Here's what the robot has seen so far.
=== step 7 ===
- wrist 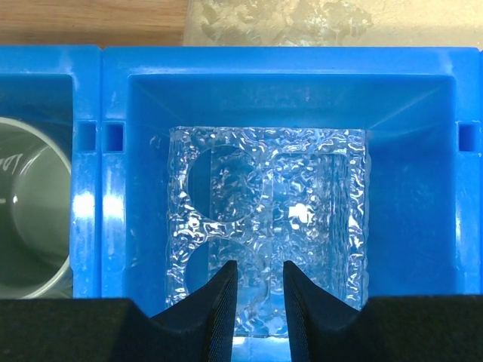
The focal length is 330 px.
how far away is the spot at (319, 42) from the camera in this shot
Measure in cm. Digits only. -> 24.1
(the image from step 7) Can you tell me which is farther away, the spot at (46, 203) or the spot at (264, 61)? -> spot at (46, 203)
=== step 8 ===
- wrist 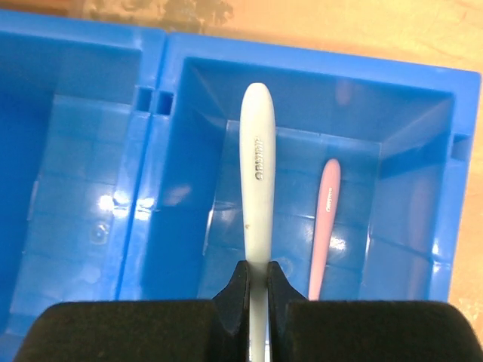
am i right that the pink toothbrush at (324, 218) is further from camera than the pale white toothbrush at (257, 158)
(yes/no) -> Yes.
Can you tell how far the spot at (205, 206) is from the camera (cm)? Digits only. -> 24.9
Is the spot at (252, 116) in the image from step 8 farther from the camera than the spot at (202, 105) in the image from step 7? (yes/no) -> No.
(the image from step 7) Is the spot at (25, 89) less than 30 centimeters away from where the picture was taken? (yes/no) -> Yes.
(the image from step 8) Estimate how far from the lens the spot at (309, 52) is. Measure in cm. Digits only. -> 15.6
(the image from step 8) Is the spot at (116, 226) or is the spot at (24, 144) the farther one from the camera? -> spot at (24, 144)
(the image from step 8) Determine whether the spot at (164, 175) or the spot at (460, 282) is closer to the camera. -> spot at (164, 175)
